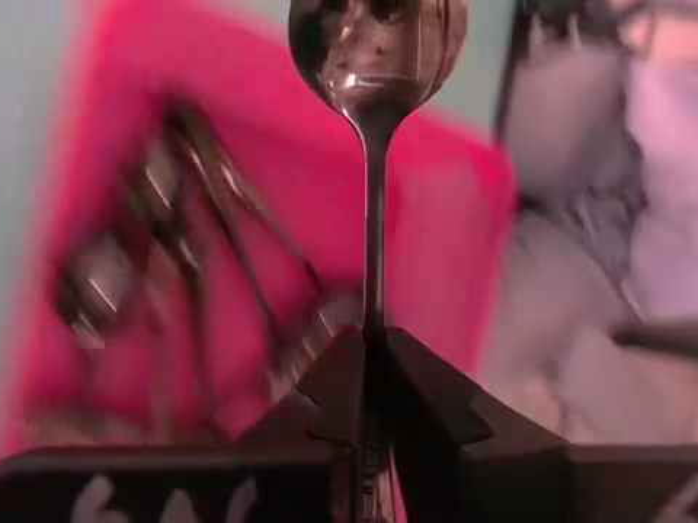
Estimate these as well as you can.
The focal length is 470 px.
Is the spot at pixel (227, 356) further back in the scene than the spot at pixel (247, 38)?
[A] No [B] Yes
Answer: [B]
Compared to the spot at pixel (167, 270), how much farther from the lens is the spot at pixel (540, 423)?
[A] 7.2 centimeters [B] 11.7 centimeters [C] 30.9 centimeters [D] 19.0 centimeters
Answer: [D]
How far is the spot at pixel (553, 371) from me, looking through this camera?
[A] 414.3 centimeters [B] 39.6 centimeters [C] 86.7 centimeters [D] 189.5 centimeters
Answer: [B]
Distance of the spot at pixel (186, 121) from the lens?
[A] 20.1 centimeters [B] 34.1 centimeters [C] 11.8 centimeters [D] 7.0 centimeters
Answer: [A]
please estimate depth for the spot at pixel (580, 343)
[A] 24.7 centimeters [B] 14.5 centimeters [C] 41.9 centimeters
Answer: [C]
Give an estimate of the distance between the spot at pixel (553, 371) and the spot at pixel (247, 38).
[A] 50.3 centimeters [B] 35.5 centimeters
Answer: [B]
